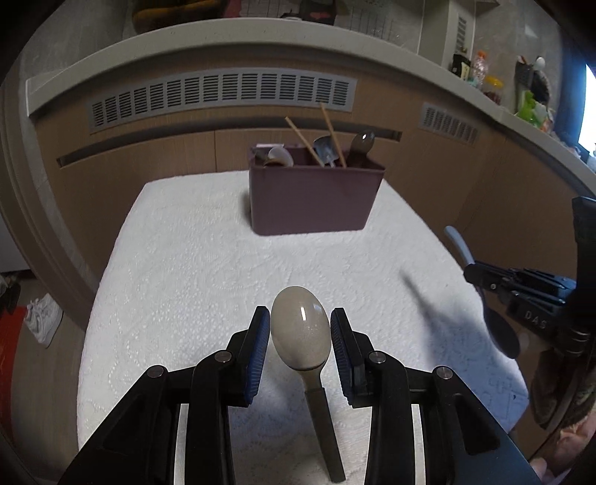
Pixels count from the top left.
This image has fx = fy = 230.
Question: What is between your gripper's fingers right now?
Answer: A spoon with a pale grey bowl and a darker handle is between my gripper's fingers.

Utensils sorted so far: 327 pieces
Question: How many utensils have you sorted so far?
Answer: 327 pieces.

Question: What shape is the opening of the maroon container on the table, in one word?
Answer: Rectangular.

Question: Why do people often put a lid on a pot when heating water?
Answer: A lid keeps the heat in, so the water boils faster.

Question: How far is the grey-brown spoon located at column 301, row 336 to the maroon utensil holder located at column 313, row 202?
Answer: Approx. 0.215 meters.

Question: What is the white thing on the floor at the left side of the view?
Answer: It is a white shoe.

